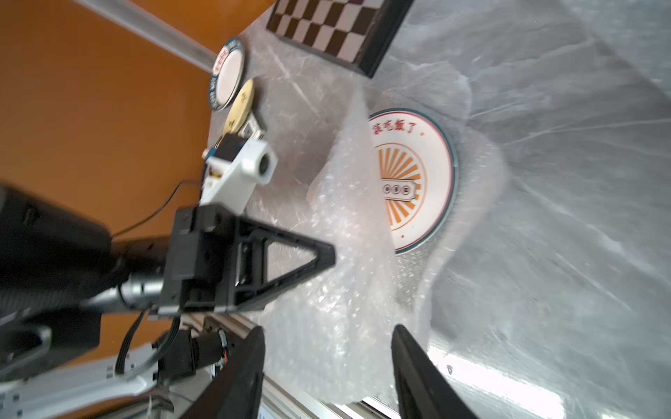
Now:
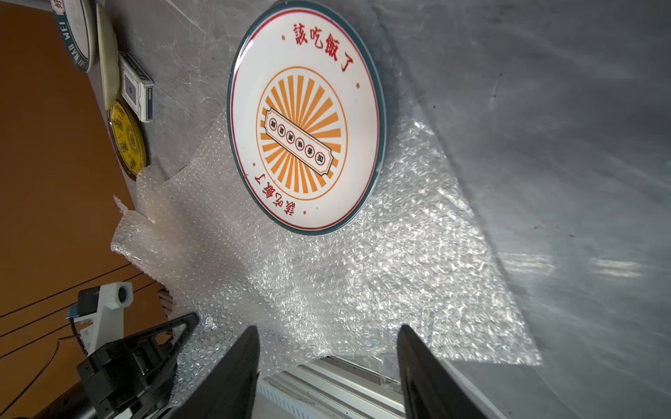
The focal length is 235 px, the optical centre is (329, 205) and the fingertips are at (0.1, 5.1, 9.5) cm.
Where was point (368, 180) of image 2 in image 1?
[435, 221]
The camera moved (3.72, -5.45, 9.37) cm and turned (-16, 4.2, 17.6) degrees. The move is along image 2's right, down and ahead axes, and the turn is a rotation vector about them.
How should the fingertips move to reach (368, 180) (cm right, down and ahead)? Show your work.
Match in image 1: (435, 221)
Lens distortion: small, but non-square pixels can throw off triangulation
Depth by eye ≈ 19.2 cm
Right of the camera ≈ 3.3 cm
Down from the camera ≈ -1.9 cm
From the fingertips = (right, down, depth) - fingertips = (3.3, -1.9, 19.2) - (0.1, 5.1, 9.5) = (3.2, -7.0, 9.7) cm
Is that point where the fingertips would close? no
